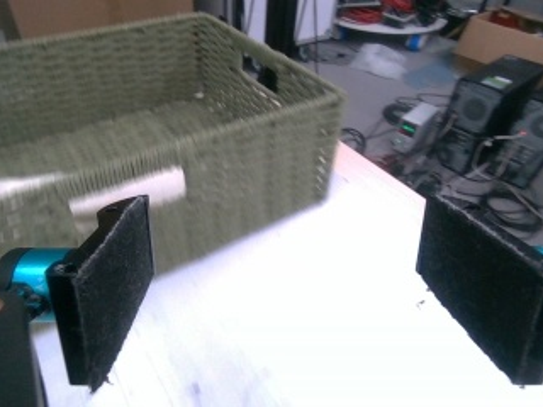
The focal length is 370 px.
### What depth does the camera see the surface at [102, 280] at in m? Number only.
0.07

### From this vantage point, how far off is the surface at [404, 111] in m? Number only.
1.94

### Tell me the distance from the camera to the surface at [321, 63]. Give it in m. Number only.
2.39

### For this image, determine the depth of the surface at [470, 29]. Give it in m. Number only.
2.28

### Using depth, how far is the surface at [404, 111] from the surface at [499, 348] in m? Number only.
2.04

